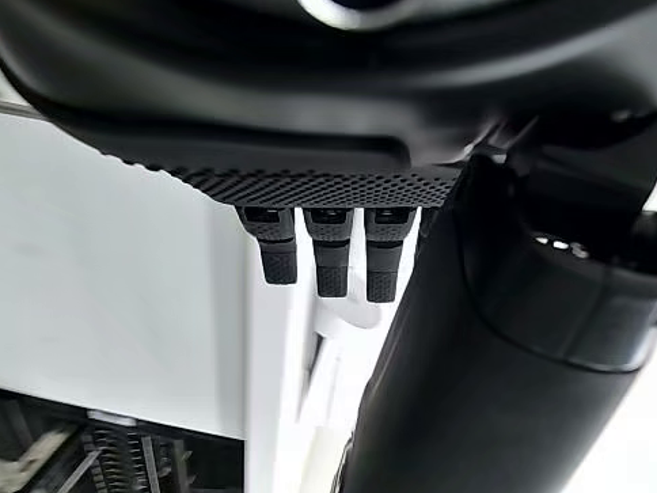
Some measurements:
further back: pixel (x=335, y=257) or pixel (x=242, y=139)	pixel (x=335, y=257)
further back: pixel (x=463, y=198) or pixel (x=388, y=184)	pixel (x=388, y=184)
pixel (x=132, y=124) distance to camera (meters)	0.07
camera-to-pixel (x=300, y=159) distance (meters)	0.07
